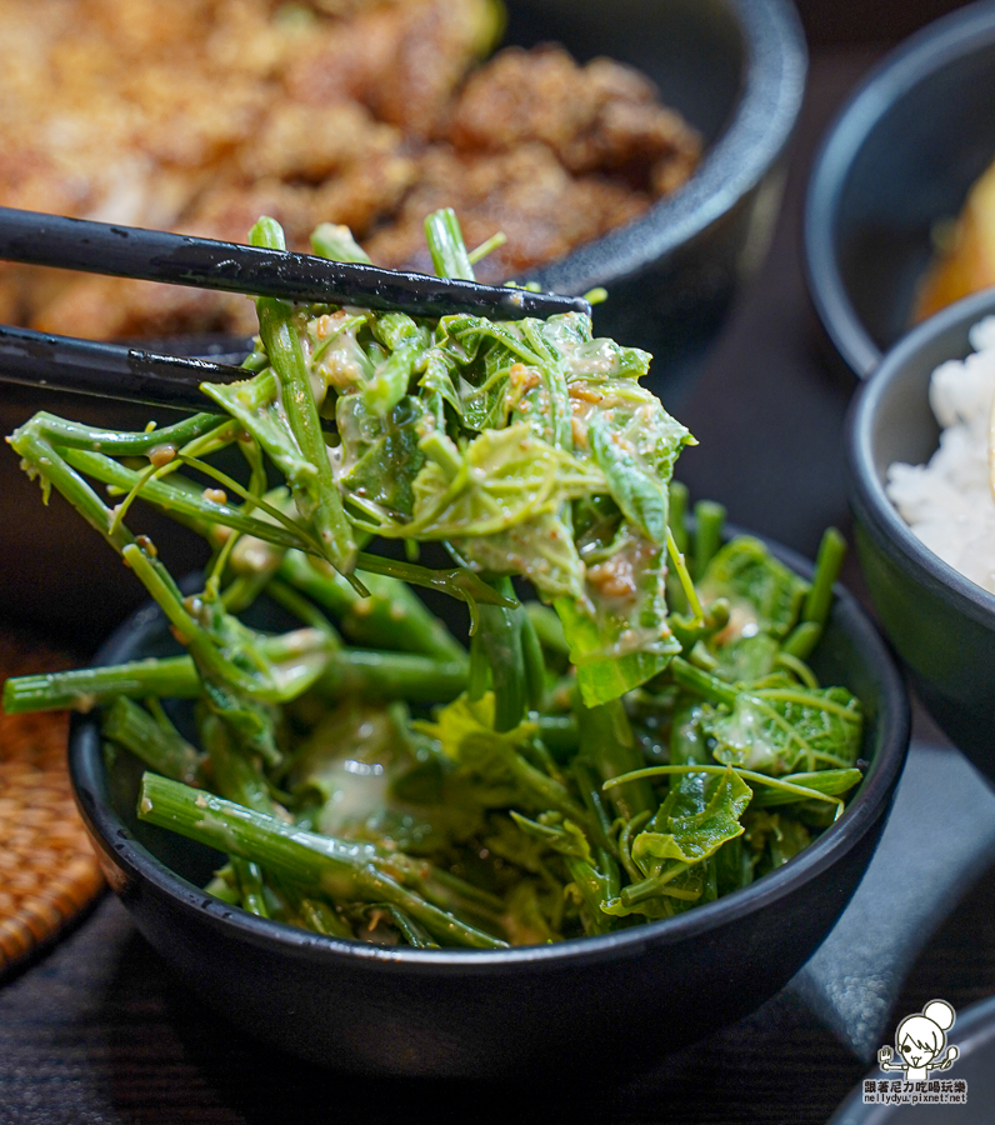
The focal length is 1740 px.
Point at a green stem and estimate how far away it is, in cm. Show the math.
Pixel: (291, 854)
Opposite edges: (141, 789), (504, 944)
Span in the image = √((504 - 141)² + (944 - 789)²) = 395 px
True span ≈ 5.4 cm
Depth = focal length · true span / span in the image = 1740 · 5.4 / 395 = 23.8 cm
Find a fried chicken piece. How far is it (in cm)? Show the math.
Pixel: (505, 208)
Opposite edges: (368, 240), (648, 198)
Span in the image = √((648 - 368)² + (240 - 198)²) = 283 px
True span ≈ 5.7 cm
Depth = focal length · true span / span in the image = 1740 · 5.7 / 283 = 35.0 cm
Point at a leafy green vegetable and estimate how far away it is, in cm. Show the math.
Pixel: (788, 730)
Opposite edges: (706, 733), (861, 725)
Span in the image = √((861 - 706)² + (733 - 725)²) = 155 px
True span ≈ 2.2 cm
Depth = focal length · true span / span in the image = 1740 · 2.2 / 155 = 24.7 cm
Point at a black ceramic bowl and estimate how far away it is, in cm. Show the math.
Pixel: (495, 984)
Opposite edges: (158, 946), (845, 903)
Span in the image = √((845 - 158)² + (946 - 903)²) = 688 px
True span ≈ 8.8 cm
Depth = focal length · true span / span in the image = 1740 · 8.8 / 688 = 22.3 cm
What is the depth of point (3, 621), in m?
0.319
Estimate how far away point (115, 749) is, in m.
0.253
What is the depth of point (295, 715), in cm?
28.0
